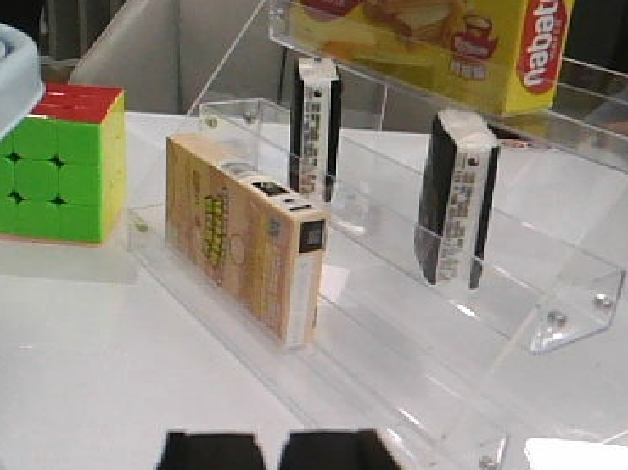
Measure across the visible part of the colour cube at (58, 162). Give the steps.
Physical size ≈ 11.2 cm
Opposite edges: (55, 238), (63, 86)
Size in pixels = √((63 − 55)² + (238 − 86)²) = 152 px
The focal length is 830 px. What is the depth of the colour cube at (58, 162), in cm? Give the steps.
Distance from the camera = focal length × physical size / size in pixels = 830 × 11.2 / 152 = 61.2 cm
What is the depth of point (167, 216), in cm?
57.8
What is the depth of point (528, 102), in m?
0.433
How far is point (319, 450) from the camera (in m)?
0.108
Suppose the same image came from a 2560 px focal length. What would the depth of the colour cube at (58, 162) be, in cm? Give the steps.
Distance from the camera = focal length × physical size / size in pixels = 2560 × 11.2 / 152 = 188.6 cm
